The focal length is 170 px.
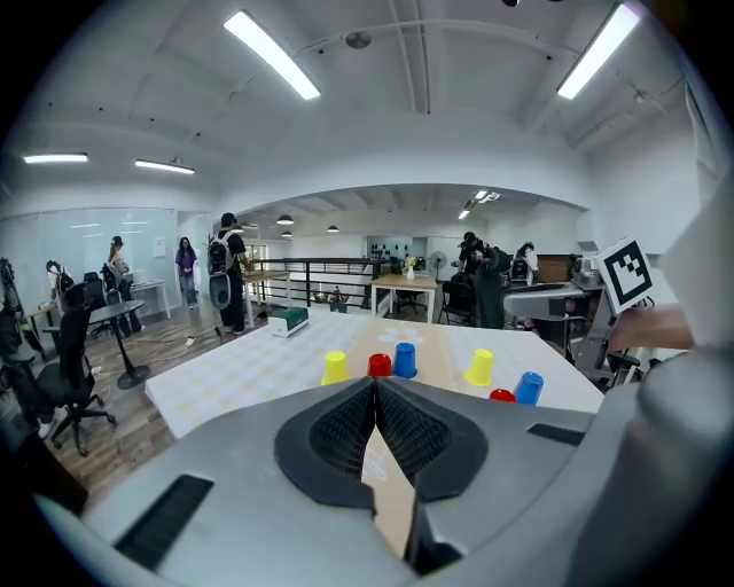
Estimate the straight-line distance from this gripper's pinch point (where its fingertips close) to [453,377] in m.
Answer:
0.39

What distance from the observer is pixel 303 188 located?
2.58 meters

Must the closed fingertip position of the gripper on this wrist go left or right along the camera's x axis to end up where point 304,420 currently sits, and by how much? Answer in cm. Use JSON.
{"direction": "left", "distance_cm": 3.5}

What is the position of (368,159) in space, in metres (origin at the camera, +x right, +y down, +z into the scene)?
(-0.043, -1.983, 2.197)

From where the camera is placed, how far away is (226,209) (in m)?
3.21

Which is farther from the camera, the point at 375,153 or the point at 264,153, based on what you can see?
the point at 264,153

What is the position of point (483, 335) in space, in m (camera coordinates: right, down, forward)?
(0.469, 0.176, 0.646)

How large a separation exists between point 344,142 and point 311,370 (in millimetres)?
3161

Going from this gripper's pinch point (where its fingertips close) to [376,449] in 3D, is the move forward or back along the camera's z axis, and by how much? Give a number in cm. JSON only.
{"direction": "forward", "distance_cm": 11.4}

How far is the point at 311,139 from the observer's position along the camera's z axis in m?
2.32

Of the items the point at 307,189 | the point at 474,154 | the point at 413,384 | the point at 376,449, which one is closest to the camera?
the point at 413,384

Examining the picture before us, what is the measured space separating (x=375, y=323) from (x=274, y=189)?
3.42 metres

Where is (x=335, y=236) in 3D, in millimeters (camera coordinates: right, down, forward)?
(-1110, -1752, 5128)

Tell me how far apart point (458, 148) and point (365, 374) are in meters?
2.88

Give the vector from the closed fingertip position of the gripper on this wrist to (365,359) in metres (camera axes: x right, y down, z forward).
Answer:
(-0.027, 0.142, 0.383)

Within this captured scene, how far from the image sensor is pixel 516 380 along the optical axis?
0.36 meters

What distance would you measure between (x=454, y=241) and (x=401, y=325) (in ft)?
14.87

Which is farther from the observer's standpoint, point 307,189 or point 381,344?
point 307,189

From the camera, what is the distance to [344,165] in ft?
7.58

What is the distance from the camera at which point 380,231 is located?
4.86 metres

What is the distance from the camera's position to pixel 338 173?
2.37 m

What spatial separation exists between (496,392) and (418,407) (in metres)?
0.29

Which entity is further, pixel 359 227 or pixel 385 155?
pixel 359 227

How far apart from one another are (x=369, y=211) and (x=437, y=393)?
5.30m

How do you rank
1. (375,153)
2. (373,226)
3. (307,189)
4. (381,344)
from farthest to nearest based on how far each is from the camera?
(373,226)
(307,189)
(375,153)
(381,344)

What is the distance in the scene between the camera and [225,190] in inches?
121.41

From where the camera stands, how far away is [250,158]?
270.4cm
